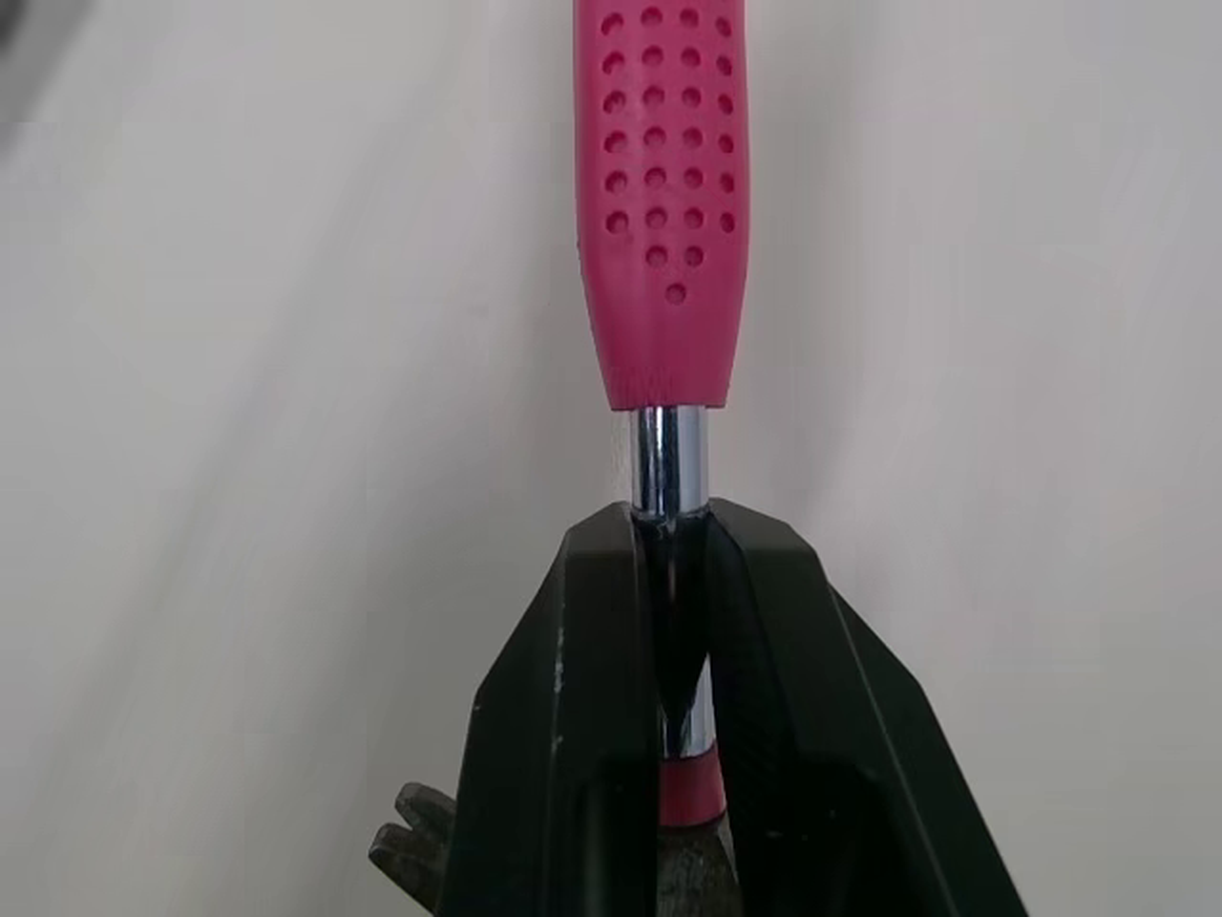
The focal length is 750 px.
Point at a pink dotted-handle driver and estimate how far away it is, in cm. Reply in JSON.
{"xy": [663, 209], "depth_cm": 9.0}
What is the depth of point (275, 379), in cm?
14.7
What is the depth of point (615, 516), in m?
0.09
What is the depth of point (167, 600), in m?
0.14
